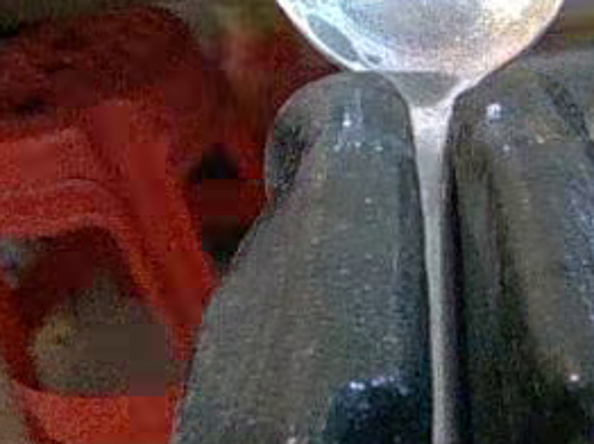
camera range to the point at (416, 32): 11cm.
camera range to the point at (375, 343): 6cm.
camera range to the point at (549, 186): 7cm.
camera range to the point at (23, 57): 99cm.
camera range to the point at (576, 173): 7cm.
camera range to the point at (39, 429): 116cm.
